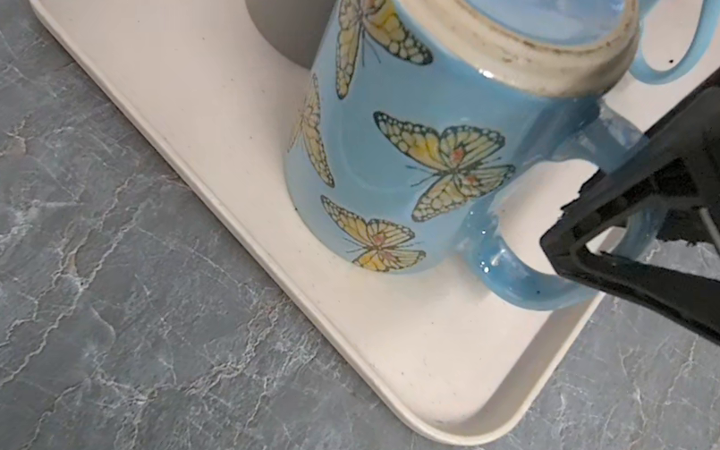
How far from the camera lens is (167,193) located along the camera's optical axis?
0.233 metres

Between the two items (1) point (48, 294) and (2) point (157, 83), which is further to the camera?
(2) point (157, 83)

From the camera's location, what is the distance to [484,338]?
24.9 cm

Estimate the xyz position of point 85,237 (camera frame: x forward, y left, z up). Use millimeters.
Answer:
(215, 101, -5)

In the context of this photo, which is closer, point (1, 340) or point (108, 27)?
point (1, 340)

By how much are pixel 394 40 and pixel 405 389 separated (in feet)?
0.402

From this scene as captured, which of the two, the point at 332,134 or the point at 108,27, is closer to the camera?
the point at 332,134

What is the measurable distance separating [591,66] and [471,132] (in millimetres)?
35

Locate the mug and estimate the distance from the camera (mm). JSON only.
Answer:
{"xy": [434, 135], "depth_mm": 179}

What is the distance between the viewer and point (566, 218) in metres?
0.191

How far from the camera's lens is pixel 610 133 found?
0.586 feet

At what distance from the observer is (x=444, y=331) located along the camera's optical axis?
244mm

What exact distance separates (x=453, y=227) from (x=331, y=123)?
5.7 cm

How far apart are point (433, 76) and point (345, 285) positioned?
98mm

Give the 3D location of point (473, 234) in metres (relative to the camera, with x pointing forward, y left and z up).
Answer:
(0.233, -0.043, -0.004)

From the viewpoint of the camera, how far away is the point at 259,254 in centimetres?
22.0

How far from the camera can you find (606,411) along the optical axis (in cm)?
25.7

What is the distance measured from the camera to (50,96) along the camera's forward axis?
234mm
